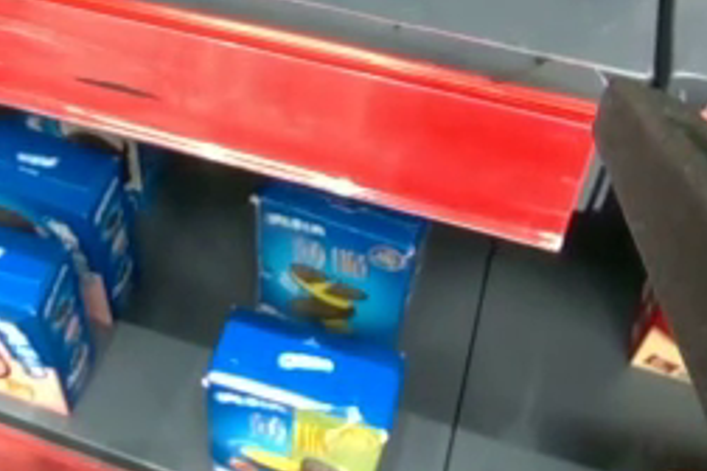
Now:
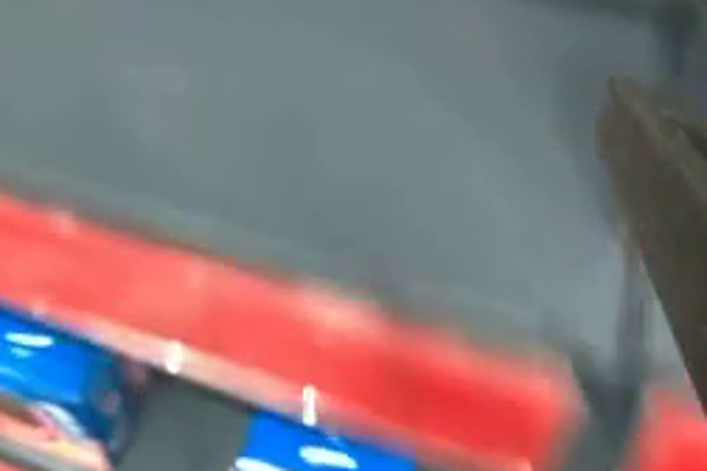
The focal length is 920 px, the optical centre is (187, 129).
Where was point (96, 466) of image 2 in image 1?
[52, 403]
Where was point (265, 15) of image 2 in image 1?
out of view
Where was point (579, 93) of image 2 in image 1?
out of view
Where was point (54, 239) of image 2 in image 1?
[6, 2]
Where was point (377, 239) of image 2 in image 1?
out of view
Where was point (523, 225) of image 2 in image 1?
out of view
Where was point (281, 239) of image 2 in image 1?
out of view
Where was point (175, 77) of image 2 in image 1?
out of view
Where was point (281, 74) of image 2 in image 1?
out of view
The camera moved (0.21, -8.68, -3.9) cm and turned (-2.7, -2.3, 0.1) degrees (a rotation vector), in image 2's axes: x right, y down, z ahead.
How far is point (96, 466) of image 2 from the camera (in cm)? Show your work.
Match in image 1: (52, 403)
Lens distortion: small
Without the rotation = (52, 403) rotated by (2.7, 2.3, -0.1) degrees = (91, 355)
Parallax in y = 355 − 466 = -111 px
Pixels from centre = 355 − 129 = 226 px
Depth = (focal length × move down − pixels from centre × move ahead) / parallax = (920 × (-8.68) − 226 × (-3.9)) / (-111) = (-7985.6 − (-881.4)) / (-111) = -7104.2 / (-111) = 64.0 cm
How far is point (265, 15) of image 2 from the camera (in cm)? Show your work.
Match in image 1: out of view, so can't triangulate
Estimated depth ≈ 35.0 cm
